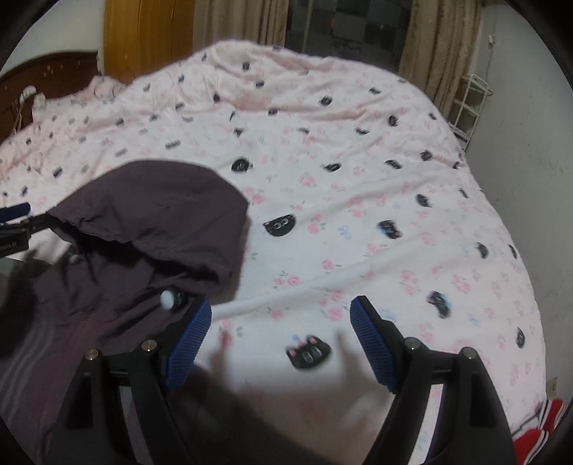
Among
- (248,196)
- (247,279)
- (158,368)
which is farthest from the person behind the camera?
(248,196)

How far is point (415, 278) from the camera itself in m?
0.195

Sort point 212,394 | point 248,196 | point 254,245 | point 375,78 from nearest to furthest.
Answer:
point 212,394 < point 254,245 < point 248,196 < point 375,78

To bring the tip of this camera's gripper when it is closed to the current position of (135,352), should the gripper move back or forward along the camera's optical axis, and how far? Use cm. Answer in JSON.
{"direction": "back", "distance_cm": 6.8}

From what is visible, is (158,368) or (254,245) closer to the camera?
(158,368)

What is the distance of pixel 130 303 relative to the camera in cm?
13.4

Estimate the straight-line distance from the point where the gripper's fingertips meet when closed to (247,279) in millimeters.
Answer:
59

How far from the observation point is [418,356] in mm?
60

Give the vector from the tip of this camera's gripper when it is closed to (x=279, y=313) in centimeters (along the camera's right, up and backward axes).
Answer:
(-0.2, -1.8, -3.3)

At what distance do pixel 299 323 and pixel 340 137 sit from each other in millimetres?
358

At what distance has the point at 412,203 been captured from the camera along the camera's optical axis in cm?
28.2

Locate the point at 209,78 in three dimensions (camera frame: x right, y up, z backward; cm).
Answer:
(-20.3, 46.5, -48.0)

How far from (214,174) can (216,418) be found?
22.1 cm

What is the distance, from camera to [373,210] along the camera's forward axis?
0.848 feet

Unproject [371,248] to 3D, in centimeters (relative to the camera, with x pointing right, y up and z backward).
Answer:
(9.4, -0.7, -21.7)

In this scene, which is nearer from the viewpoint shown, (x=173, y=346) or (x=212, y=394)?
(x=173, y=346)

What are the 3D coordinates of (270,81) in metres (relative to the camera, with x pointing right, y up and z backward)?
(-0.025, 0.404, -0.452)

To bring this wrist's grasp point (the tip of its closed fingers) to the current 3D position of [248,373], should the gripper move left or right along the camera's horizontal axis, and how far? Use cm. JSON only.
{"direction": "left", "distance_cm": 2.3}

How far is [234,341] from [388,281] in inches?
5.77

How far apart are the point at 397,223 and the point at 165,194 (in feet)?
0.873

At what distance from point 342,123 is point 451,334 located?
44.2 cm

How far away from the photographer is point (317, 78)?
450mm

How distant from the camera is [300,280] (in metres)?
0.184

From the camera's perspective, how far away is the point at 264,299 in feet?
0.543

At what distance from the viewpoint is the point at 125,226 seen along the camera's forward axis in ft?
0.535

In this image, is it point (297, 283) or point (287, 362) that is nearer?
point (287, 362)

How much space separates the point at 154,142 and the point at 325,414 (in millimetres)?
484
